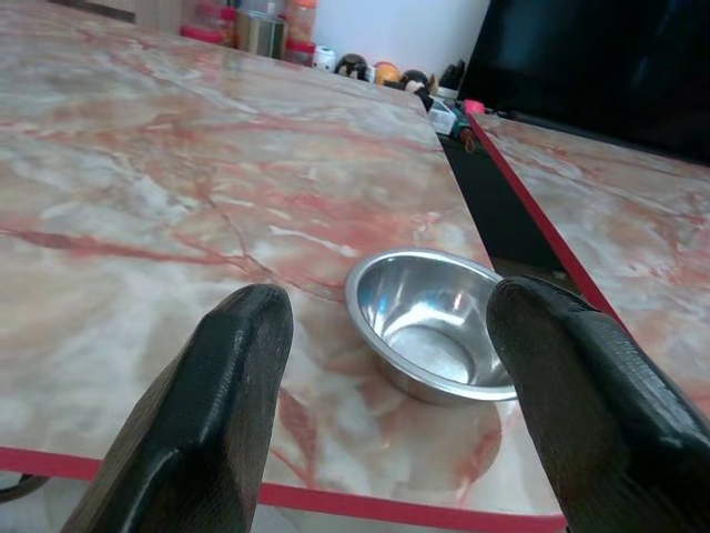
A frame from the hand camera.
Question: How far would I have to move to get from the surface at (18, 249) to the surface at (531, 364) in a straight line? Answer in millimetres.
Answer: 312 millimetres

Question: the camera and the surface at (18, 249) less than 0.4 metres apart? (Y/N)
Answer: Y

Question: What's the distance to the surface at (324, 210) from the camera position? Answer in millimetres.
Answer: 410 millimetres

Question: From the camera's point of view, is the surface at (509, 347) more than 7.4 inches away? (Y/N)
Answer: N

